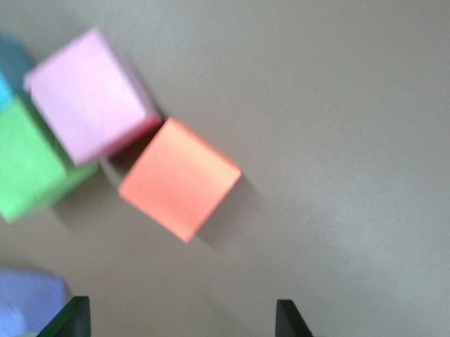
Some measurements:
If the pink block at (95, 104) slid steadily leftward across the picture while the orange block at (180, 179) stayed put, would their side-to-side gap shrink at first?
a) no
b) yes
a
If this photo were flipped upside down, would the pink block at (95, 104) appear above the orange block at (180, 179)?
a) no
b) yes
a
If the arm adds an item to the right end of the row formed by the light-blue cube at (9, 303) and the orange block at (180, 179), which one does it go next to, the orange block at (180, 179) or the light-blue cube at (9, 303)?
a) the orange block
b) the light-blue cube
a
When the gripper slides sideways to push the pink block at (95, 104), which side of the gripper leads, left or right, from the camera's view?
a) right
b) left
b
Which edge of the photo, left or right, is the green block at (15, 159) nearer to?
a) right
b) left
b
If pixel rows were numbered from the bottom of the photo upward, which of the green block at (15, 159) or the pink block at (95, 104) would sit on a lower-numbered row?
a) the pink block
b) the green block
b
